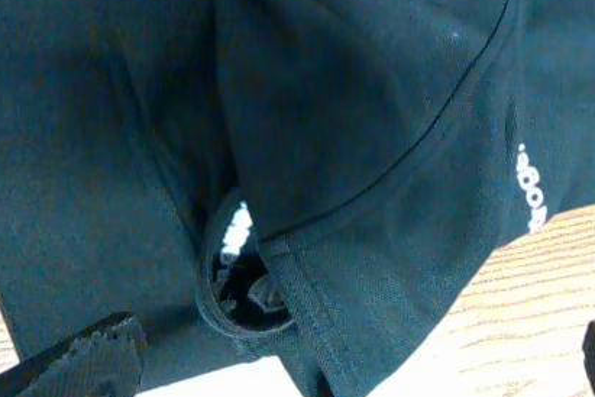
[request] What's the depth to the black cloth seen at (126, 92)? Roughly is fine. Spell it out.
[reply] one hundred seventy-seven millimetres
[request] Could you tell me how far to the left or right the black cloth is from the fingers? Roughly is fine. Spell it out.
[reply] left ninety millimetres
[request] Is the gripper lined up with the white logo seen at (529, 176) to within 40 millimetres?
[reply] nope
